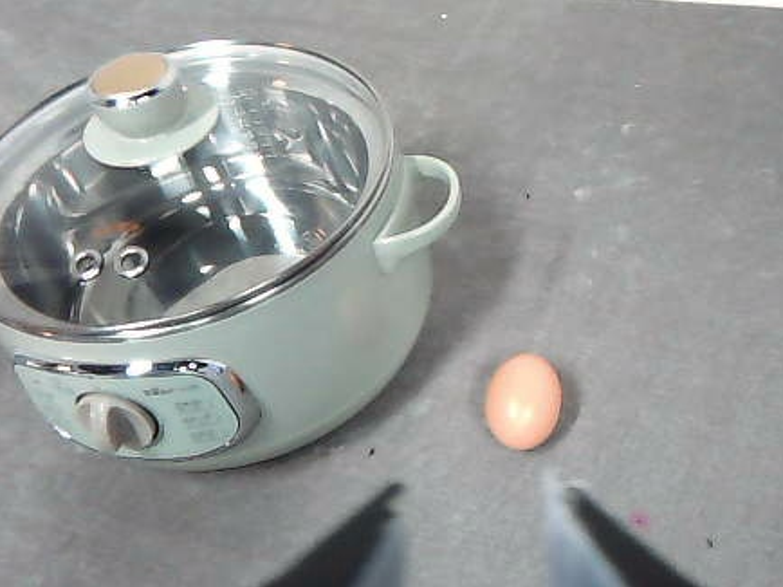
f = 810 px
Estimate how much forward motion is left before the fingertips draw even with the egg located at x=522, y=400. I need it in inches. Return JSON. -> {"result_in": 11.4}
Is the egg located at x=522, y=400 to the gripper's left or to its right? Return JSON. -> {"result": "right"}
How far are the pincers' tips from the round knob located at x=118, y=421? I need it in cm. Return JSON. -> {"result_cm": 31.8}
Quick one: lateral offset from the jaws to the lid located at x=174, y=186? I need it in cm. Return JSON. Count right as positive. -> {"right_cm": -19.5}
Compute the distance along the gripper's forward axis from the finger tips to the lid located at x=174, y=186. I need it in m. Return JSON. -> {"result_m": 0.391}
